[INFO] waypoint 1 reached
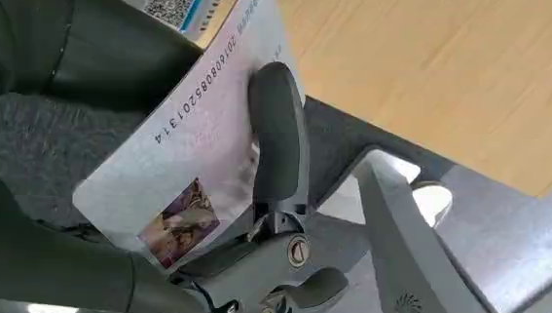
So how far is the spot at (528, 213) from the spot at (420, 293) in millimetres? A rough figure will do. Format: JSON {"value_mm": 1300}
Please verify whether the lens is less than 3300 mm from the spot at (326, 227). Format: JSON {"value": true}
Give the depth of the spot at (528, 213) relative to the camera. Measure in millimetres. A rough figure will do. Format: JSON {"value_mm": 2134}
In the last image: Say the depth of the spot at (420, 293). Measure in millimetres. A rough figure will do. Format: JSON {"value_mm": 1173}
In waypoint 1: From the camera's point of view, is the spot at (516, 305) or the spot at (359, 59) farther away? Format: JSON {"value": "spot at (516, 305)"}
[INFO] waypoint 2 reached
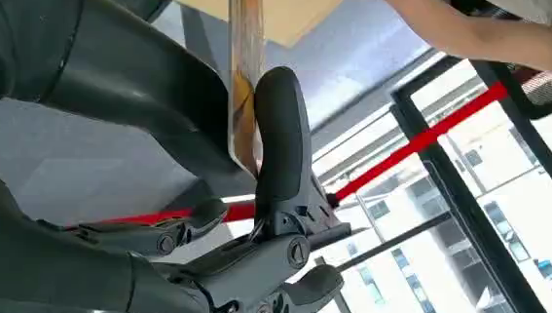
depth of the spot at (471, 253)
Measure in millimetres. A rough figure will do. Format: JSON {"value_mm": 3373}
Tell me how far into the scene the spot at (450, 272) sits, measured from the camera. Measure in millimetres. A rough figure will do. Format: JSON {"value_mm": 3467}
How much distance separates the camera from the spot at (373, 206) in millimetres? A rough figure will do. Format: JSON {"value_mm": 3940}
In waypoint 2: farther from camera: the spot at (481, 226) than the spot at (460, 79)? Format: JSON {"value": false}
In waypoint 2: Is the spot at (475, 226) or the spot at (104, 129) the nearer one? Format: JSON {"value": "spot at (104, 129)"}
